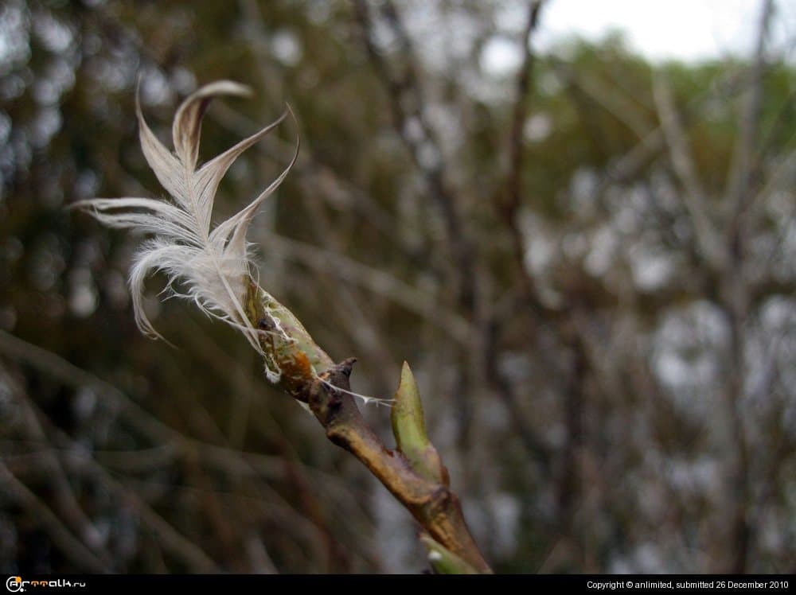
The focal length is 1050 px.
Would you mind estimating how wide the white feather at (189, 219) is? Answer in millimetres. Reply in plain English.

The width across the white feather at (189, 219) works out to 27 mm.

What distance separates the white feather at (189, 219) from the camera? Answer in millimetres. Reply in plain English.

The white feather at (189, 219) has a depth from the camera of 165 mm.

